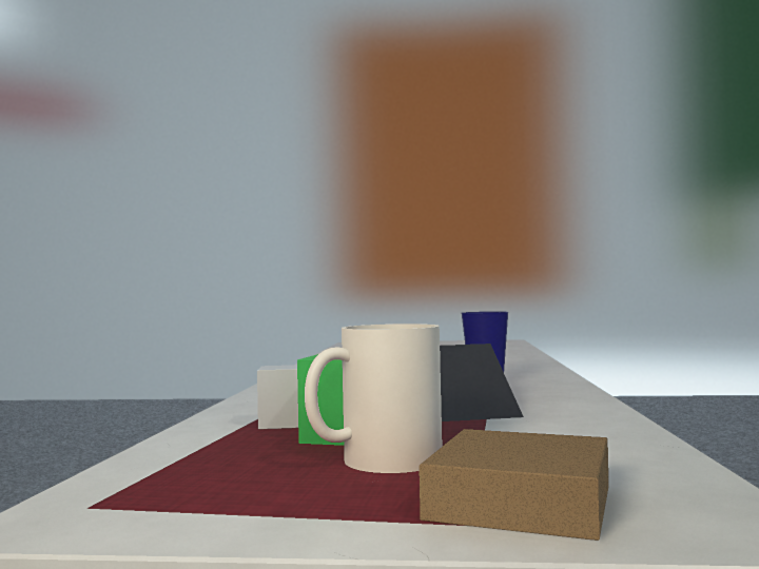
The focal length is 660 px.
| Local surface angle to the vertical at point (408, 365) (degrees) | 0 degrees |
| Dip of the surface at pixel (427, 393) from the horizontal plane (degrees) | 90 degrees |
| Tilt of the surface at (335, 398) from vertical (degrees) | 0 degrees |
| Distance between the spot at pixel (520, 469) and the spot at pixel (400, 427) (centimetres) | 14 cm |
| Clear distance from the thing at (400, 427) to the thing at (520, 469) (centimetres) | 3 cm |
